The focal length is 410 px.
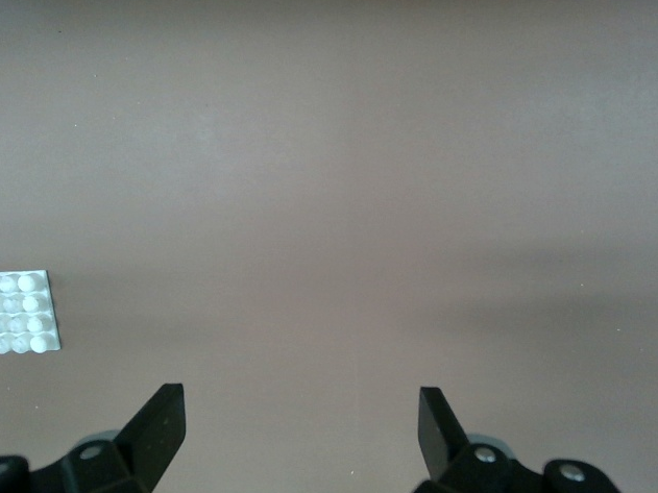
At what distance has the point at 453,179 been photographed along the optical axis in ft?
1.70

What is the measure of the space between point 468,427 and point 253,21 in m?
0.62

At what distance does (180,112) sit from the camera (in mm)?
547

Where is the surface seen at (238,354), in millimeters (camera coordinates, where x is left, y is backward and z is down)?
(134, -594, 160)

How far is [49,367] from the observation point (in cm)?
63.8

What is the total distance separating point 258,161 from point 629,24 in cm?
47.4

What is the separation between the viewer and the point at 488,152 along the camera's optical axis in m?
0.51

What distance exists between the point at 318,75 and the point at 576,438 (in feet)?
1.98

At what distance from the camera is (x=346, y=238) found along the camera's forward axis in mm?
546

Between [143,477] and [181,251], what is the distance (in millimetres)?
484

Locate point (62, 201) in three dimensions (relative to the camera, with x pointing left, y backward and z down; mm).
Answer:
(392, -590, -66)

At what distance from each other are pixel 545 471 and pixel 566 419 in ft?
1.82

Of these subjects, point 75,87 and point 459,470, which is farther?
point 75,87

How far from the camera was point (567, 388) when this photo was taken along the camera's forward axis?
21.32 inches

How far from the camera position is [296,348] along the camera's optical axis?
0.58 m

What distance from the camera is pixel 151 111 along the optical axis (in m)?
0.55

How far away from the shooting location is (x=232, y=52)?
1.726ft

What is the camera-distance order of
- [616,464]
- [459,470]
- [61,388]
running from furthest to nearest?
[61,388] > [616,464] > [459,470]

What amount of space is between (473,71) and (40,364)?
0.77 m

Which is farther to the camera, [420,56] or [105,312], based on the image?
[105,312]

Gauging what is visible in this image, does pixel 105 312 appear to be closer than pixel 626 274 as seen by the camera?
No

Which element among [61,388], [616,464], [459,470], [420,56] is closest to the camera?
[459,470]

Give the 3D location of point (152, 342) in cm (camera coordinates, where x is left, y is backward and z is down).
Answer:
(26.6, -60.8, 14.5)
